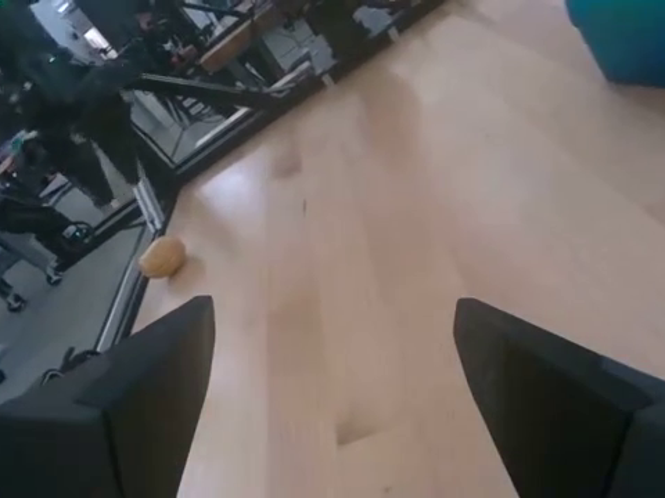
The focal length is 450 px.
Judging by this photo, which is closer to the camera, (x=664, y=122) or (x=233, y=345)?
(x=664, y=122)

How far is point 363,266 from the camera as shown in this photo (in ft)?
1.089

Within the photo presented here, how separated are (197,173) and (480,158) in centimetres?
52.2

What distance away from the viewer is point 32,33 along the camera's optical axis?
39.2 centimetres

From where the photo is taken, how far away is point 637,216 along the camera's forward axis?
23.8 cm

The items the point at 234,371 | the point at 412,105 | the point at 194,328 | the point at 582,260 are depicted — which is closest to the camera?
the point at 194,328

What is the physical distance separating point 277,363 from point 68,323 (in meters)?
3.266

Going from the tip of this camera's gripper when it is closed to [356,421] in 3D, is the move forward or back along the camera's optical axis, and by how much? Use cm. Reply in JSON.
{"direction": "forward", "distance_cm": 13.2}

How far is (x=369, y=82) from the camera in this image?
583 millimetres

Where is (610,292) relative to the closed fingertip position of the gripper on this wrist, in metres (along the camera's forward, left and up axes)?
(0.106, -0.125, -0.002)

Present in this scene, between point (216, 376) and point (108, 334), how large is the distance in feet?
0.745

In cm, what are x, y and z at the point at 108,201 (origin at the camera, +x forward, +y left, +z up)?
(46.4, 24.0, 5.1)

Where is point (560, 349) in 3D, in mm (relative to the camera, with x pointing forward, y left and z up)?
(80, -39, -17)

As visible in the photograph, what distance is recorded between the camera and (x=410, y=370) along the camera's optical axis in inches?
9.71

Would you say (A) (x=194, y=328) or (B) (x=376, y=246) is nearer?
(A) (x=194, y=328)

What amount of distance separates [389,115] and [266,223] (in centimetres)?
17.2

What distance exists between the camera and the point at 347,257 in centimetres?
35.0

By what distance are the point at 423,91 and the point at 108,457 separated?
1.540ft

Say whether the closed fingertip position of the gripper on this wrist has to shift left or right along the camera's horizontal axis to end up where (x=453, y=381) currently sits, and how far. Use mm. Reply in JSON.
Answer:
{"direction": "right", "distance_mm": 57}

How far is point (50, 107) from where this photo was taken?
1.295 feet

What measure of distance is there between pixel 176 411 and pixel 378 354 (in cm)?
20.1

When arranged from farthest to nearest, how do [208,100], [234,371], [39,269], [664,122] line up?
[39,269] → [208,100] → [234,371] → [664,122]

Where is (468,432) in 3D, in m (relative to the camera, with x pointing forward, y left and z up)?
(0.203, -0.060, -0.081)

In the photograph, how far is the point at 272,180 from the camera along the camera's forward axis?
1.761ft

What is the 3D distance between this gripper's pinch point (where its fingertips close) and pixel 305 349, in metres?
0.205

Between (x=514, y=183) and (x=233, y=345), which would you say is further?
(x=233, y=345)

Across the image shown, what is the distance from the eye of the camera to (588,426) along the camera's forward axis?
69 mm
